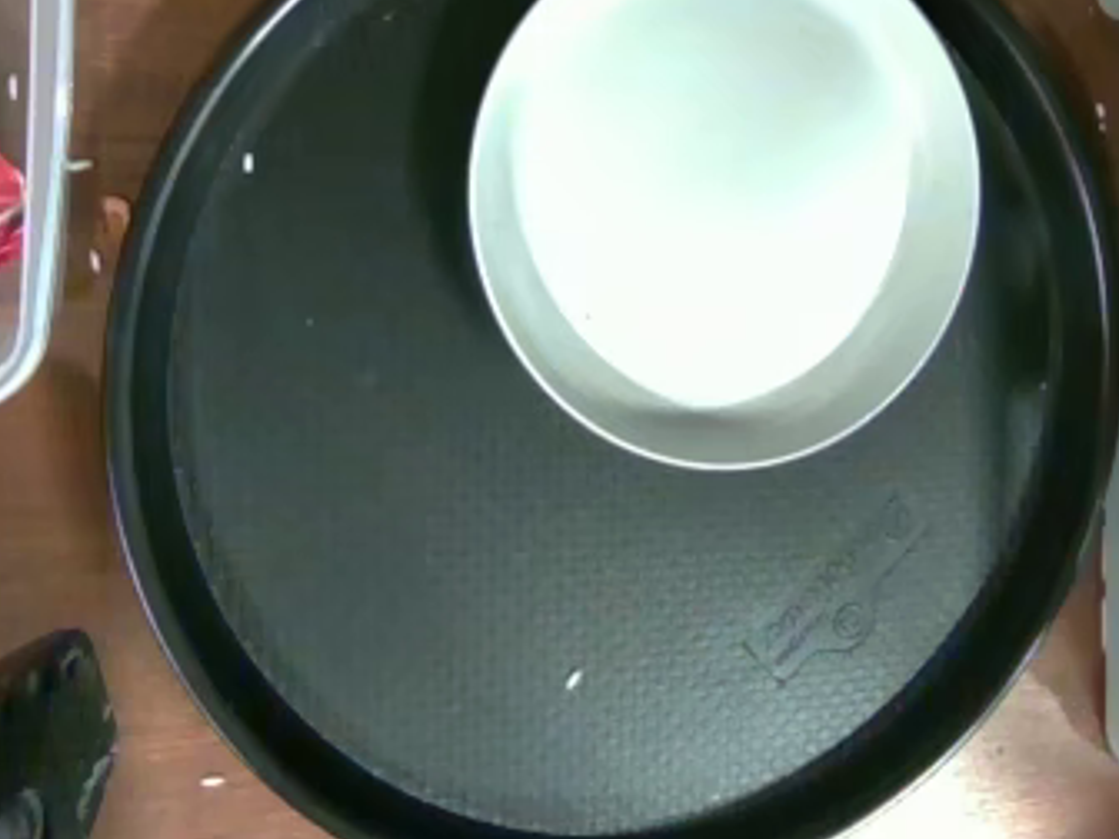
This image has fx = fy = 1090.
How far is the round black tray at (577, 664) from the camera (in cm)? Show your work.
Physical size ~ 35.7 cm
Edges: (111, 367), (1114, 367)
Size in pixels = 1114 - 111 = 1003 px
Depth = focal length * physical size / size in pixels = 1090 * 35.7 / 1003 = 38.8 cm
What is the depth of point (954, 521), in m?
0.424
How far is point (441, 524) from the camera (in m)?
0.359
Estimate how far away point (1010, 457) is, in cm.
43.1
